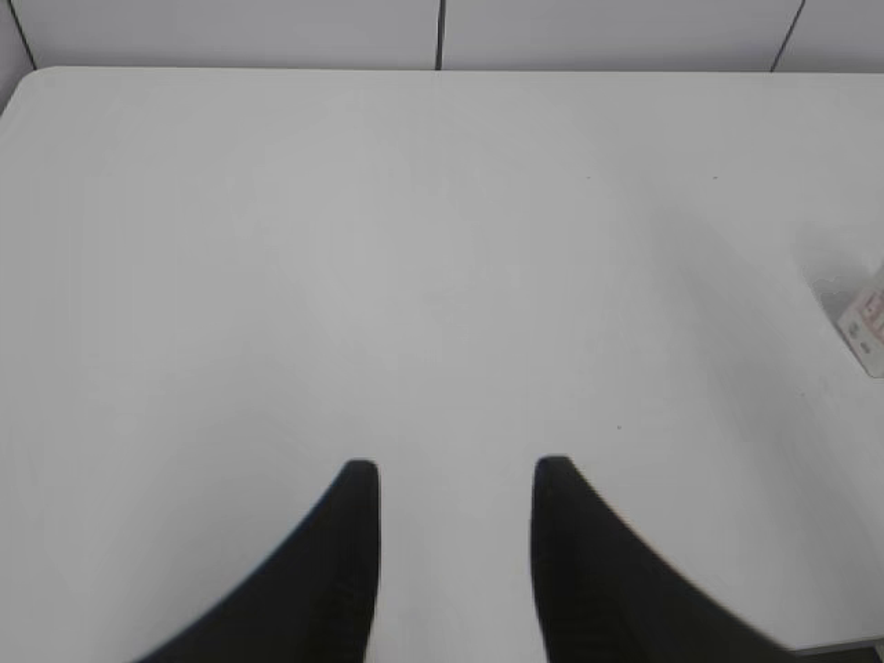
How far is the bottle at [870, 322] from my fingertips?
Answer:
42.5 cm.
